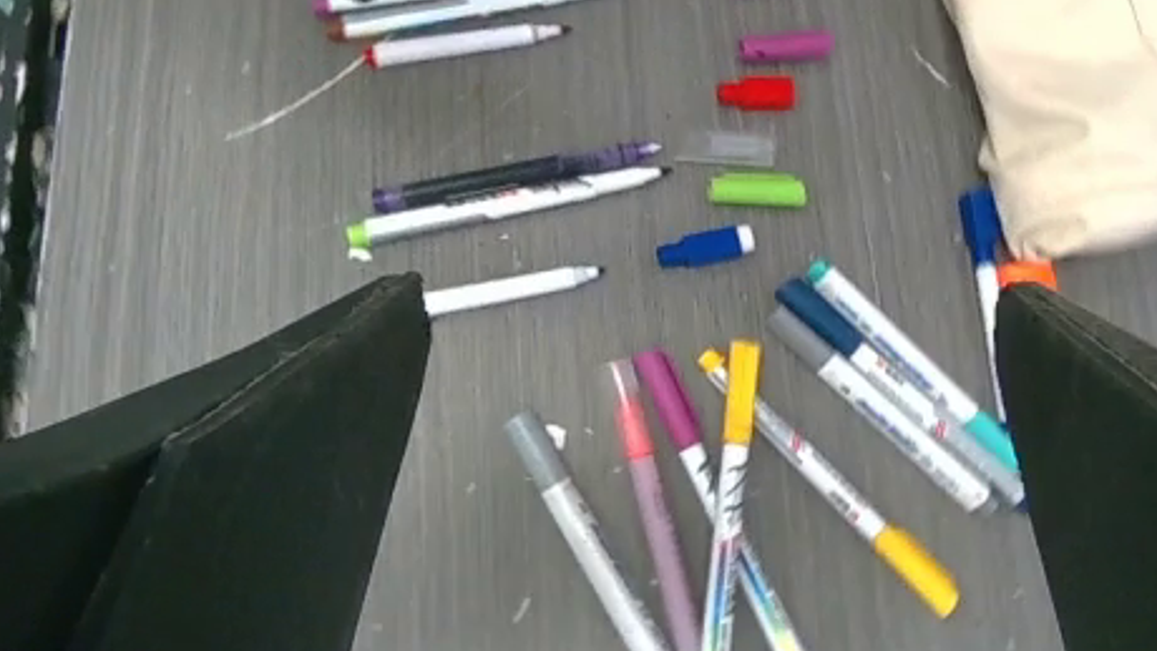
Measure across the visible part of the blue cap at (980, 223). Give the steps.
Real size ≈ 3.2 cm
Endpoints: (972, 189), (990, 259)
Size in pixels = √((990 - 972)² + (259 - 189)²) = 72 px
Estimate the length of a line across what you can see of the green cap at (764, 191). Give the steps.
Real size ≈ 4.3 cm
Endpoints: (708, 191), (806, 191)
Size in pixels = 806 - 708 = 98 px
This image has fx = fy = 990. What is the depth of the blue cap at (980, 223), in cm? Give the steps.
Depth = focal length × real size / size in pixels = 990 × 3.2 / 72 = 44.0 cm
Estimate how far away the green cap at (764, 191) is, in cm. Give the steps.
Depth = focal length × real size / size in pixels = 990 × 4.3 / 98 = 43.4 cm
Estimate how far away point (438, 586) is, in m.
0.36
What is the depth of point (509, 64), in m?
0.43
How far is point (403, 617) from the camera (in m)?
0.36
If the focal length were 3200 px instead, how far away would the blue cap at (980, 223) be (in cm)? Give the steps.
Depth = focal length × real size / size in pixels = 3200 × 3.2 / 72 = 142.2 cm
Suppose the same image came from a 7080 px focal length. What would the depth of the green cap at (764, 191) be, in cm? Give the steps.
Depth = focal length × real size / size in pixels = 7080 × 4.3 / 98 = 310.7 cm
